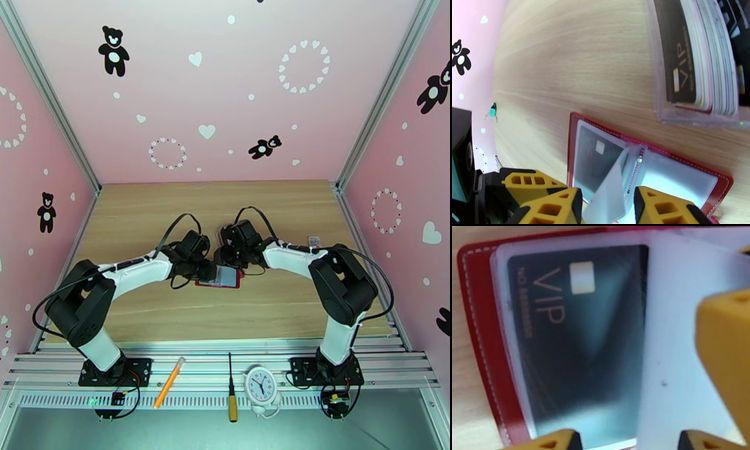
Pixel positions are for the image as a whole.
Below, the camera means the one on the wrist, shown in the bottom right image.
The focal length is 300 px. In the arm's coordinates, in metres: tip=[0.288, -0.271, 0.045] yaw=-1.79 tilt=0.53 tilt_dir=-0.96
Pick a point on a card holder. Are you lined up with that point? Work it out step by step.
Card holder: at (480, 317)
Going straight down, the gripper lands at: (605, 406)
Gap right in the picture ≈ -0.048 m
Gap up in the picture ≈ 0.040 m
Picture right, in the arm's axes = (cos(yaw), sin(yaw)) = (cos(-1.79), sin(-1.79)) = (-0.217, -0.976)
Picture up, in the arm's axes = (-sin(yaw), cos(yaw)) = (0.976, -0.217)
Move = gap right · picture right + gap up · picture up = -0.048 · (-0.217, -0.976) + 0.040 · (0.976, -0.217) = (0.049, 0.038) m
Target = tip + move = (0.288, -0.271) + (0.049, 0.038) = (0.337, -0.233) m
Distance to move = √(0.049² + 0.038²) = 0.062 m
Lined up (within 0.02 m)? 0.062 ≥ 0.02, so no
